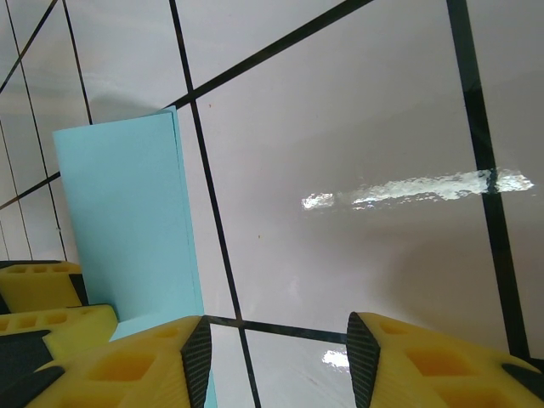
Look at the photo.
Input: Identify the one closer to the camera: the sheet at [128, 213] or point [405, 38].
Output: Point [405, 38].
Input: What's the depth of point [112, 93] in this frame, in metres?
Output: 0.184m.
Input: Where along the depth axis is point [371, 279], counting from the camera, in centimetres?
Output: 10.3cm.
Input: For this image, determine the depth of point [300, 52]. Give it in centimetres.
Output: 10.6cm.
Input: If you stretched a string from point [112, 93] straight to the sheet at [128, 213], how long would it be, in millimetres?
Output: 68mm.
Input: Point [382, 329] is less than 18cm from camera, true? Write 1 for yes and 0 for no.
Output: 1
